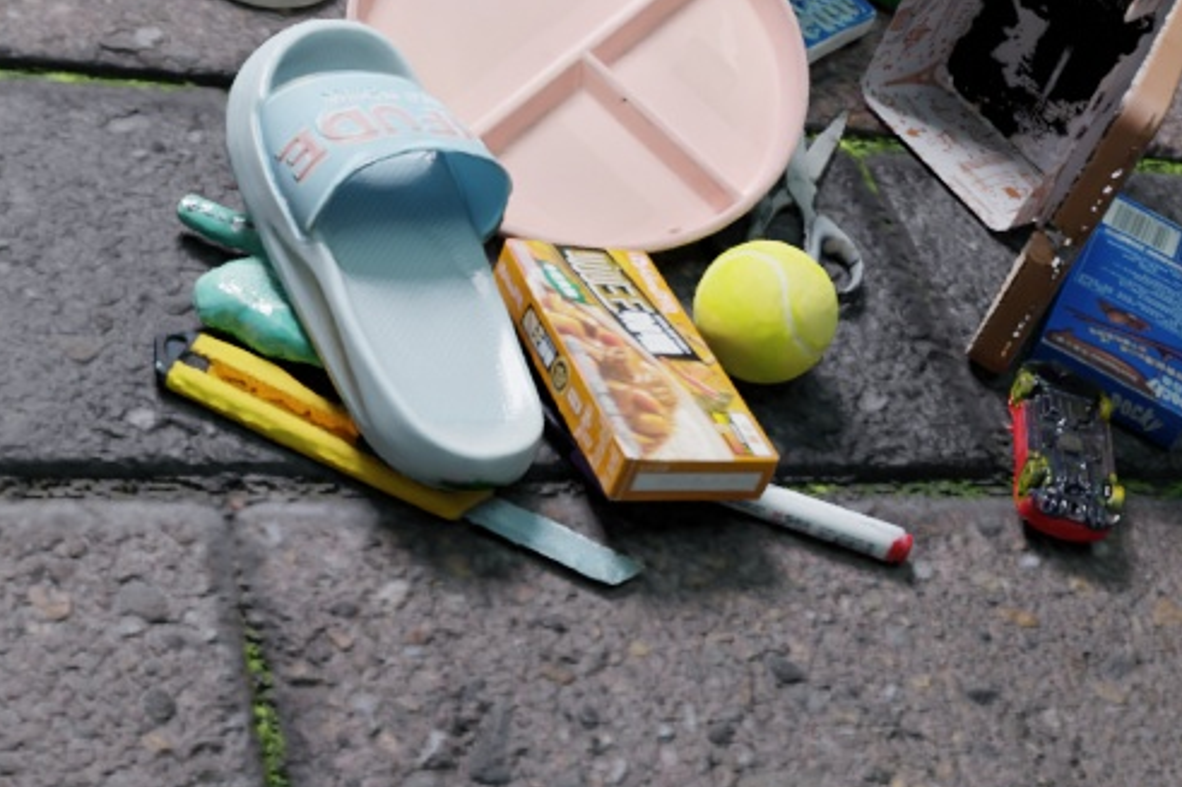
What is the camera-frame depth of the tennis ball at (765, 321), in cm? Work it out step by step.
Edge pixels: (692, 312), (840, 312)
Physical size across the view ~ 6.8 cm
Size in pixels = 840 - 692 = 148 px
Focal length ~ 2210 px
Distance from the camera = focal length * physical size / size in pixels = 2210 * 6.8 / 148 = 101.5 cm
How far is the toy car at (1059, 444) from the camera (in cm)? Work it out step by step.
Edge pixels: (1063, 387), (1069, 542)
Physical size across the view ~ 7.3 cm
Size in pixels = sqrt((1069 - 1063)**2 + (542 - 387)**2) = 155 px
Distance from the camera = focal length * physical size / size in pixels = 2210 * 7.3 / 155 = 104.1 cm
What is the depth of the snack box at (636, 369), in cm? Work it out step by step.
Edge pixels: (543, 241), (708, 500)
Physical size across the view ~ 13.4 cm
Size in pixels = sqrt((708 - 543)**2 + (500 - 241)**2) = 307 px
Distance from the camera = focal length * physical size / size in pixels = 2210 * 13.4 / 307 = 96.5 cm
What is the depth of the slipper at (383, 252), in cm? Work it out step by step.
Edge pixels: (283, 30), (523, 475)
Physical size across the view ~ 21.3 cm
Size in pixels = sqrt((523 - 283)**2 + (475 - 30)**2) = 506 px
Distance from the camera = focal length * physical size / size in pixels = 2210 * 21.3 / 506 = 93.0 cm
